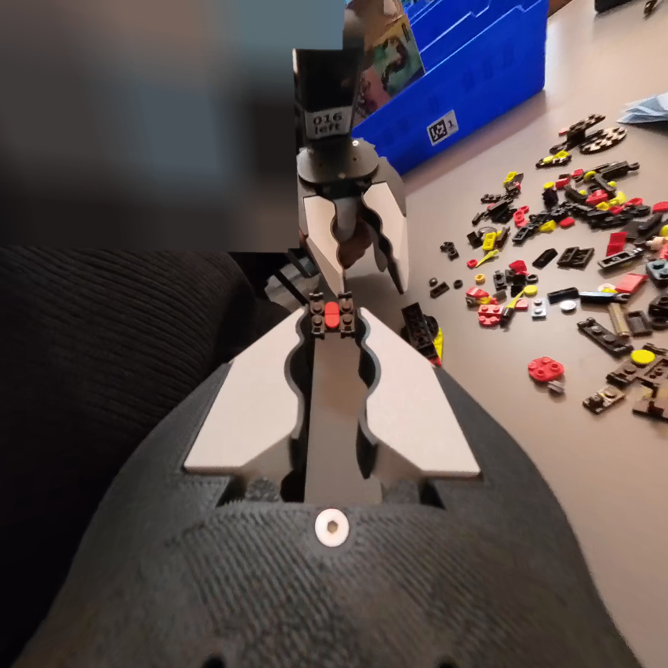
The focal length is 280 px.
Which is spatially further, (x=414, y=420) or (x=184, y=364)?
(x=184, y=364)

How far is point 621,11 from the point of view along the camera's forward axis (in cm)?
40.0

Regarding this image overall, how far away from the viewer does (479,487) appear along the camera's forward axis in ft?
0.197

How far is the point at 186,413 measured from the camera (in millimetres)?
76

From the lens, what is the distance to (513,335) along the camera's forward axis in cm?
19.7

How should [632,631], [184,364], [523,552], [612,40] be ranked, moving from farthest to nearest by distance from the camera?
[612,40]
[184,364]
[632,631]
[523,552]

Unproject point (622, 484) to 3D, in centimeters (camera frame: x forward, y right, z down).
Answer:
(12.6, 12.9, 6.8)

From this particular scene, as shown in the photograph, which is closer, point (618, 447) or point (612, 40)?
point (618, 447)

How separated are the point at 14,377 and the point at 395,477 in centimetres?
19.3

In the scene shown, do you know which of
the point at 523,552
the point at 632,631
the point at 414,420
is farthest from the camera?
the point at 632,631

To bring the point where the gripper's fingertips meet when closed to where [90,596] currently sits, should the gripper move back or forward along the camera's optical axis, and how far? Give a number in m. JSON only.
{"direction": "back", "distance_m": 0.108}

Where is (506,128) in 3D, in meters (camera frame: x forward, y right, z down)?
(0.377, 0.231, -0.276)

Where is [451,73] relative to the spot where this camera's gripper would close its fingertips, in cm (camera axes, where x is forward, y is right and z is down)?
(22.0, 15.7, -33.2)

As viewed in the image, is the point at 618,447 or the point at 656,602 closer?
the point at 656,602

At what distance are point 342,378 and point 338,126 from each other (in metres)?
0.222

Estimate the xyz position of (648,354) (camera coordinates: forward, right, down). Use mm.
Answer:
(143, 161, 10)

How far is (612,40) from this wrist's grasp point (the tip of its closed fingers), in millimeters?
558

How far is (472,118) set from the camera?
0.414m

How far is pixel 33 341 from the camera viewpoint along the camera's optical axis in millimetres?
153

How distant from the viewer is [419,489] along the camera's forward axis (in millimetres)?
64

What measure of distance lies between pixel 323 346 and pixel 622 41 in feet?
1.747

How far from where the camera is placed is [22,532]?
0.134 m

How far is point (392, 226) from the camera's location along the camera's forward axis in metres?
0.219

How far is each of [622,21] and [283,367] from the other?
0.657m

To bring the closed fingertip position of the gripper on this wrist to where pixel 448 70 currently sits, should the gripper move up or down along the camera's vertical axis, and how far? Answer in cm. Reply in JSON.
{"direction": "up", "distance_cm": 33.4}

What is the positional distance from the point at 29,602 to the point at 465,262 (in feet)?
1.194

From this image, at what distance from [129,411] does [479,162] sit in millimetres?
457
